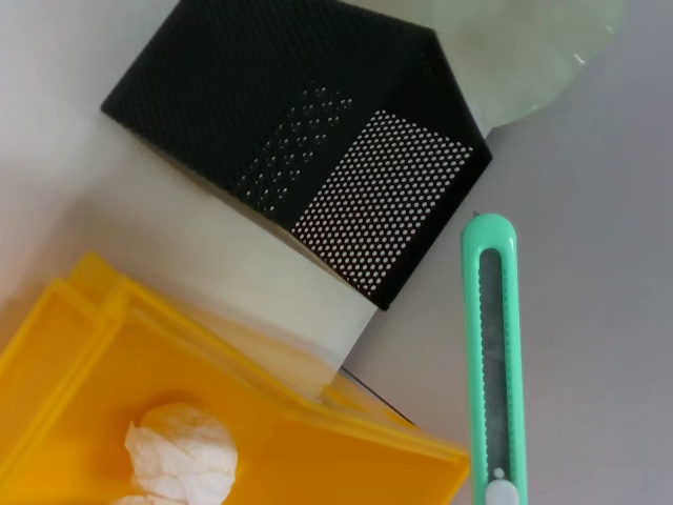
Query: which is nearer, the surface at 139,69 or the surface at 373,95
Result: surface at 373,95
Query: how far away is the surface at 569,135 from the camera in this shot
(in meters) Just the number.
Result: 0.420
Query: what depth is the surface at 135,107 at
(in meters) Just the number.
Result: 0.228
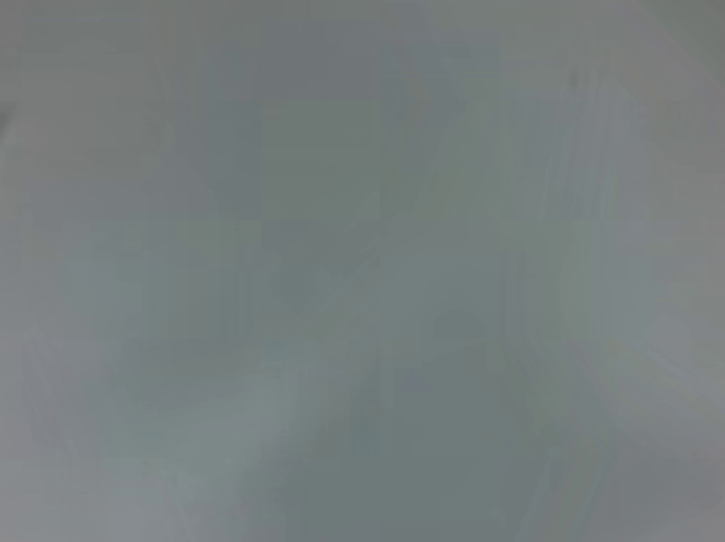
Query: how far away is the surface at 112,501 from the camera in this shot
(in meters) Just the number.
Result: 0.198
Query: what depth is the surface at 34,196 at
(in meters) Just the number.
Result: 0.204
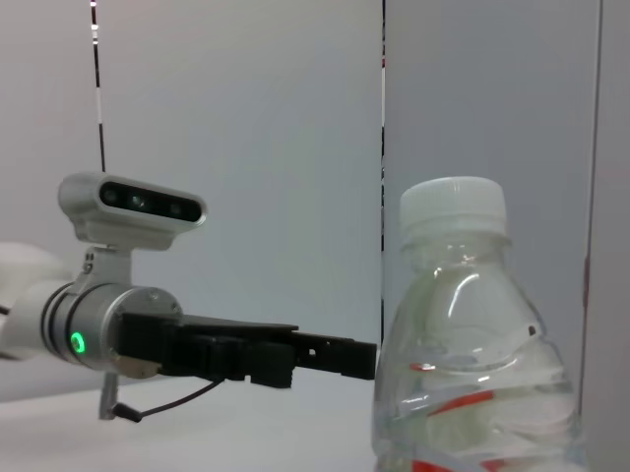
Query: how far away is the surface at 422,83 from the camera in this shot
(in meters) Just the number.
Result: 0.806
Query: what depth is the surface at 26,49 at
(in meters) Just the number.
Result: 0.721
